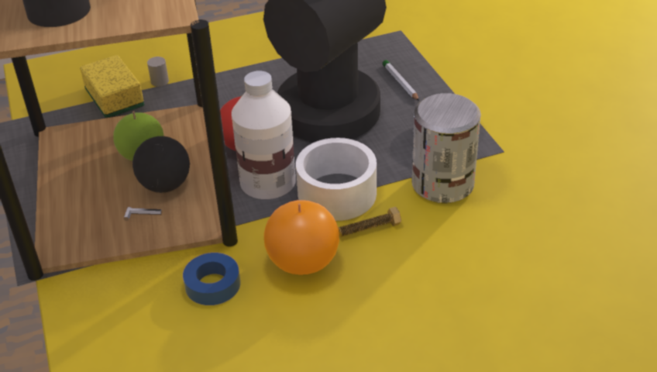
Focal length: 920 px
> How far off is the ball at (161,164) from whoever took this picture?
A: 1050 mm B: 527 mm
A: 1050 mm
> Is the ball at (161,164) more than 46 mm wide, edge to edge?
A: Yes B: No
A: Yes
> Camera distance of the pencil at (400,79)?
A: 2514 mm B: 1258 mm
B: 1258 mm
